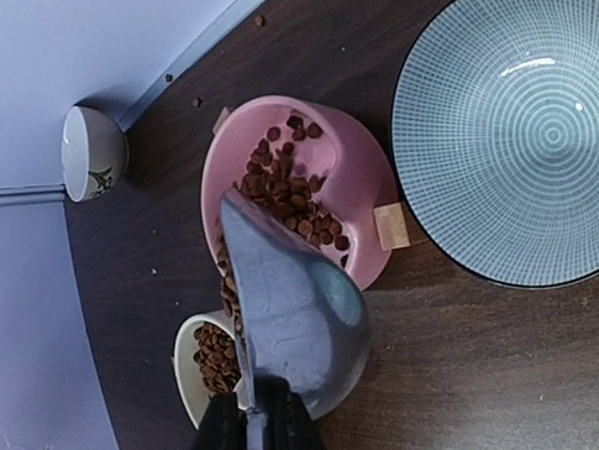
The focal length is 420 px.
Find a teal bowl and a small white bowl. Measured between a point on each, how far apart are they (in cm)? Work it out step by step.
Teal bowl: pixel (518, 101), depth ~ 15.0 cm
Small white bowl: pixel (94, 150), depth ~ 44.2 cm
Difference in the image plane ~ 28.6 cm
Depth difference = 44.2 - 15.0 = 29.2 cm
Total distance = sqrt(difference in the image plane**2 + depth difference**2) = sqrt(28.6**2 + 29.2**2) = 40.9 cm
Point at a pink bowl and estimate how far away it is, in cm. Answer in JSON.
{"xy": [347, 153], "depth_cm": 18.8}
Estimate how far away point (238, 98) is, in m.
0.33
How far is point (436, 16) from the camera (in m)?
0.14
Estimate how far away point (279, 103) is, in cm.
21.9
